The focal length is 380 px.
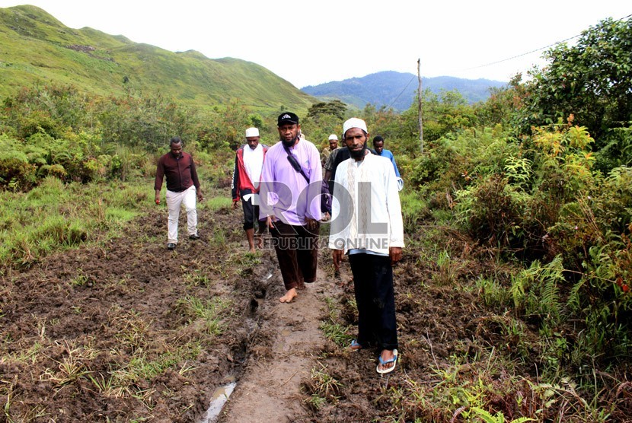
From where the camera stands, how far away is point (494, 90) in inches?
814

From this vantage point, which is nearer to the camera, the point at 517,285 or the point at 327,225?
the point at 517,285

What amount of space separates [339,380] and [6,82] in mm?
38984

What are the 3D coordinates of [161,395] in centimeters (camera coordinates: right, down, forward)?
(-122, 146, 300)

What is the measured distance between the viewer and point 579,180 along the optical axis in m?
4.56

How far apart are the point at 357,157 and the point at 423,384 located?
1.84 metres

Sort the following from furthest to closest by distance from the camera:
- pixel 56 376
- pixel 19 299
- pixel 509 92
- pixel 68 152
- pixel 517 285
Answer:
1. pixel 509 92
2. pixel 68 152
3. pixel 19 299
4. pixel 517 285
5. pixel 56 376

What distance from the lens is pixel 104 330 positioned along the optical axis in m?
3.84

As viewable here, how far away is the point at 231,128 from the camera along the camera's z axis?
20250 mm

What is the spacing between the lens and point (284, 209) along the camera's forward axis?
431 cm

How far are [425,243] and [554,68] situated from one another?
3.97 m

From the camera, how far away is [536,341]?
3.11 m

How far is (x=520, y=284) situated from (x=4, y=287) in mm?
5937

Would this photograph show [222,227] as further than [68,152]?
No

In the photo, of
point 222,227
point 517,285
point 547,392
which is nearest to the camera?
point 547,392

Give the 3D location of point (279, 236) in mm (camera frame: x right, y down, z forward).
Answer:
(-430, 297, 4398)

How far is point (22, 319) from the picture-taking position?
13.3 feet

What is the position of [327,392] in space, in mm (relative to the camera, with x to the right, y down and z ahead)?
(85, 1399, 2924)

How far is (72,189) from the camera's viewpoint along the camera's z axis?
929 centimetres

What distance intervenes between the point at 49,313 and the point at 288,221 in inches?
112

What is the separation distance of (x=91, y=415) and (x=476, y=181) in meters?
5.63

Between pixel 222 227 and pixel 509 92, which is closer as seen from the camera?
pixel 222 227

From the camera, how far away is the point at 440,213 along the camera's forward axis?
662 cm
